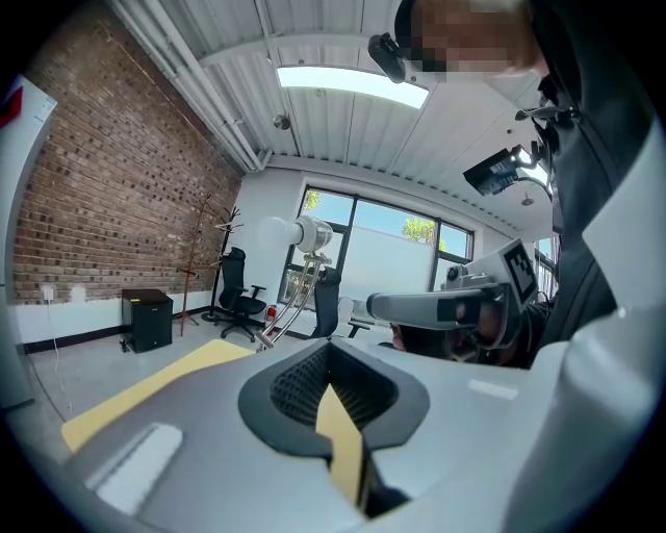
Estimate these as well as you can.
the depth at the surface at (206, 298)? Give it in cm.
About 218.3 cm from the camera.
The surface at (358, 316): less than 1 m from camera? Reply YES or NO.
NO
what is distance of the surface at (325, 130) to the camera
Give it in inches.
67.6 in.
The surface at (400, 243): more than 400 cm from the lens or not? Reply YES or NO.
NO
